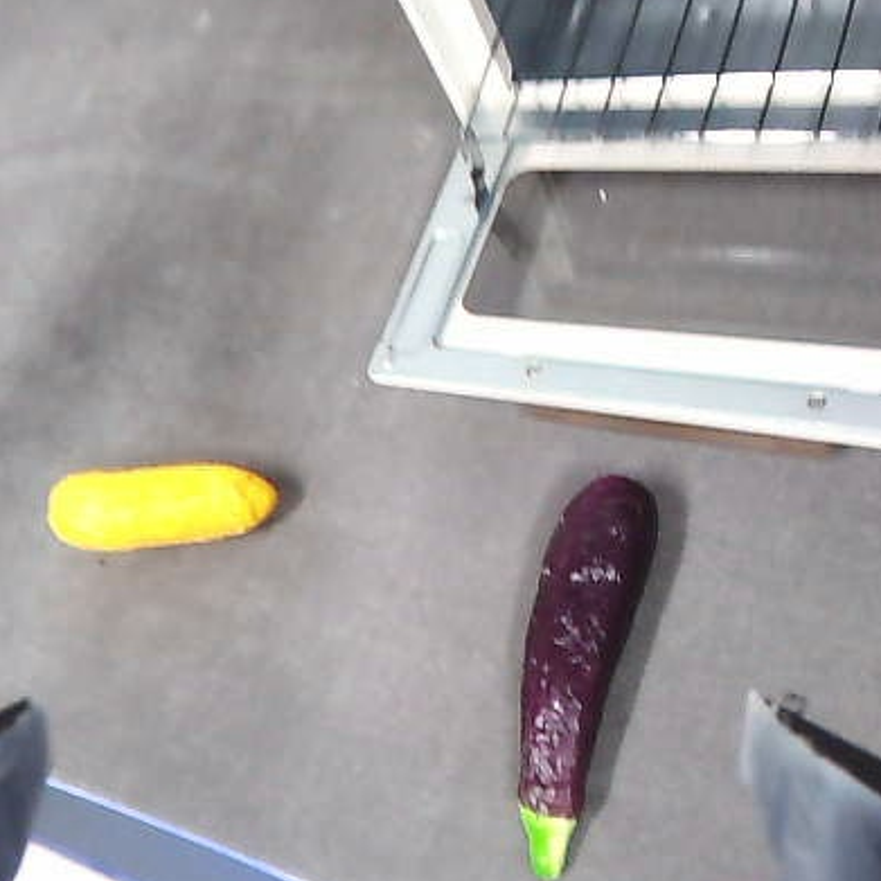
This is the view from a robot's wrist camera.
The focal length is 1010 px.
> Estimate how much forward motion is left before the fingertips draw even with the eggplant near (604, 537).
28.1 centimetres
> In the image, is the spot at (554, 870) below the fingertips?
yes
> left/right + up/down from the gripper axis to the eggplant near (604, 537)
8.3 centimetres right, then 8.5 centimetres down
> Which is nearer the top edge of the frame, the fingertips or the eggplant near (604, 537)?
the eggplant near (604, 537)
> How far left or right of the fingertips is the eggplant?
8.3 centimetres right
